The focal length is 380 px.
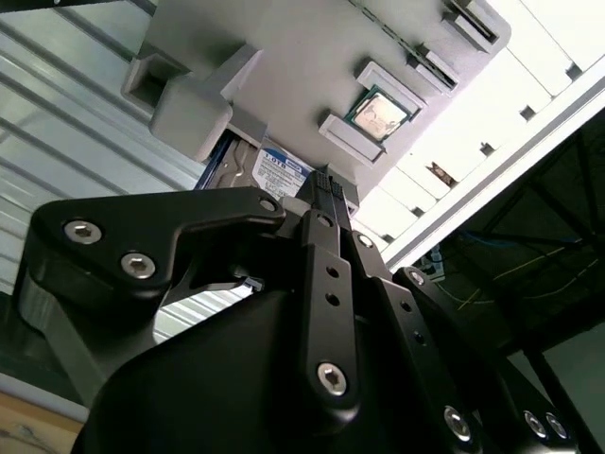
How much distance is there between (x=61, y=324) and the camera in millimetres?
70

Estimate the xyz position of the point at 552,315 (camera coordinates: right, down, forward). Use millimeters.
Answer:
(1016, 365, 1496)

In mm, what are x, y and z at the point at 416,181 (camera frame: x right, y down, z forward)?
(104, -40, 337)

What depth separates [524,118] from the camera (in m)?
0.302

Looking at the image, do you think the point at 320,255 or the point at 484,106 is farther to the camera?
the point at 484,106

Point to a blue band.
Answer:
[274,153]

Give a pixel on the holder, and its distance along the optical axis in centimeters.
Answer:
(284, 67), 28.1 centimeters

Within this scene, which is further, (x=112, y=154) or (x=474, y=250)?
(x=474, y=250)

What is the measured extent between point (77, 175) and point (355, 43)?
27.4 centimetres

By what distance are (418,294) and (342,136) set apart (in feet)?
0.688

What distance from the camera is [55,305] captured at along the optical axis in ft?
0.233

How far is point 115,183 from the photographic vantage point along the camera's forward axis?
0.350 metres

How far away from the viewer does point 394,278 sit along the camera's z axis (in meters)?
0.121

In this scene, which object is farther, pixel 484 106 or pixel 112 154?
pixel 112 154

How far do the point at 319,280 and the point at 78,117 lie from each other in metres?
0.315

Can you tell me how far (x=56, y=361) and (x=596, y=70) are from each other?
370mm

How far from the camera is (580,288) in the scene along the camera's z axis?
141.5 centimetres

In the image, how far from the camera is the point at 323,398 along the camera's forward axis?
61mm

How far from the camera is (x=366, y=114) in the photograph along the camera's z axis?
289mm
